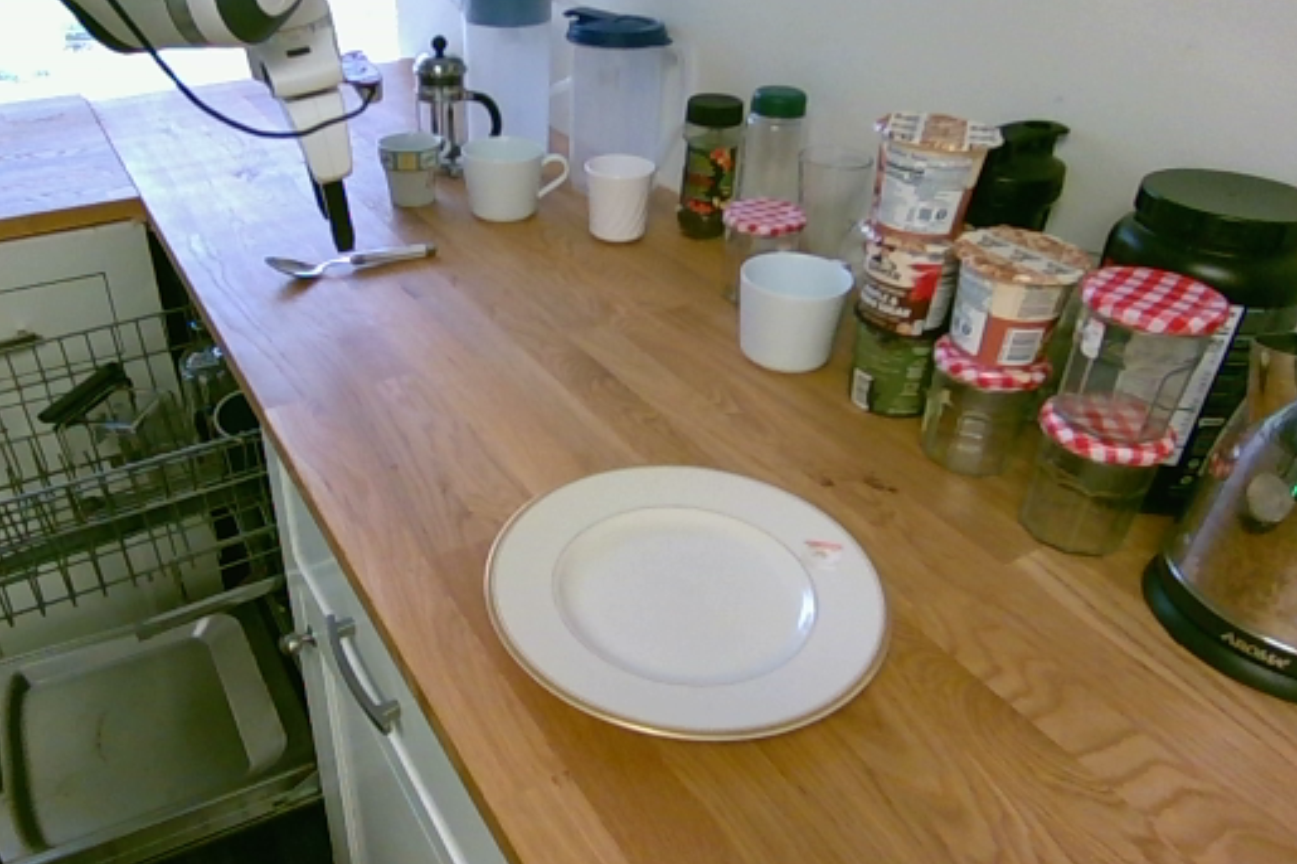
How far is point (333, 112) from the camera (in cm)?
86.3
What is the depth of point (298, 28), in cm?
86.1
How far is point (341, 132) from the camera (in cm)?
87.1
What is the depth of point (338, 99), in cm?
86.3
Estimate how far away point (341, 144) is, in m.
0.88
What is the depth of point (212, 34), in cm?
77.9
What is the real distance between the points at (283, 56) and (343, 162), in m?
0.10
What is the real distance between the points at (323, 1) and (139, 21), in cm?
16.7
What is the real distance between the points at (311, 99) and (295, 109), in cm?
1.7
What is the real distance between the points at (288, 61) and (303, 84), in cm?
2.8
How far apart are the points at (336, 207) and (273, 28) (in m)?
0.19
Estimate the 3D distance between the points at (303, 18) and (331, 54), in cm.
3.9
